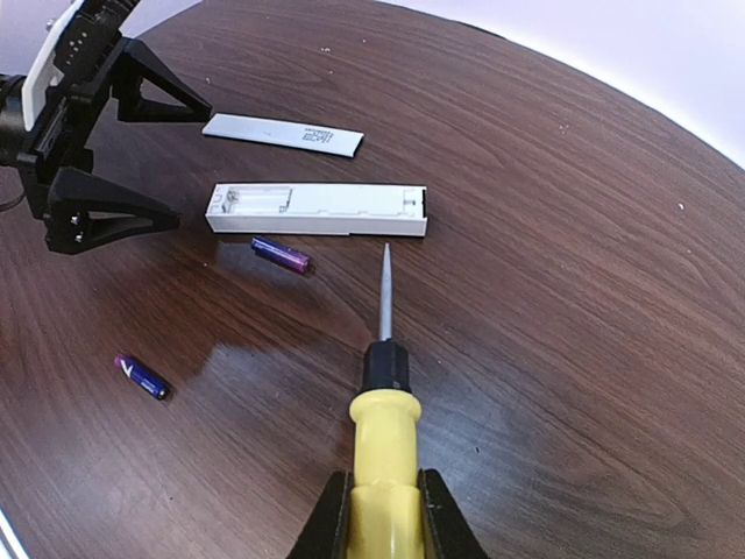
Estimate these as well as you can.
[request] As seen in the photo, which lies farther from the camera: the screwdriver at 385,426 or the remote at 316,207?
[reply] remote
[request] need width of the remote at 316,207
Use inches.
[reply] 1.4
